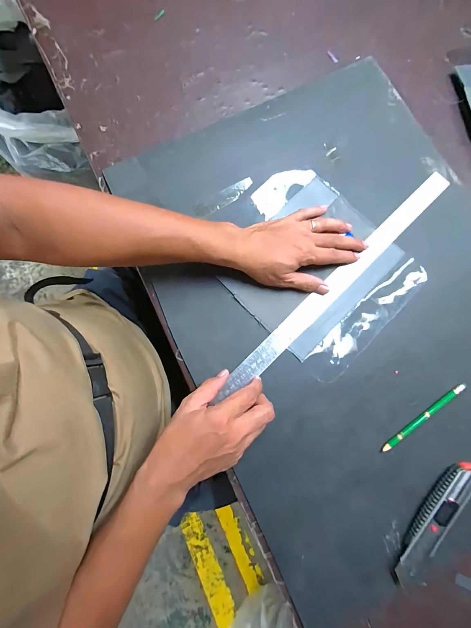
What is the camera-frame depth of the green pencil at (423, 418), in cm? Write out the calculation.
Edge pixels: (381, 451), (464, 384)
Actual span parallel to the image plane ~ 13.7 cm
Apparent span = sqrt((464 - 381)**2 + (451 - 384)**2) = 107 px
Focal length ~ 280 px
Depth = focal length * actual span / apparent span = 280 * 13.7 / 107 = 35.9 cm
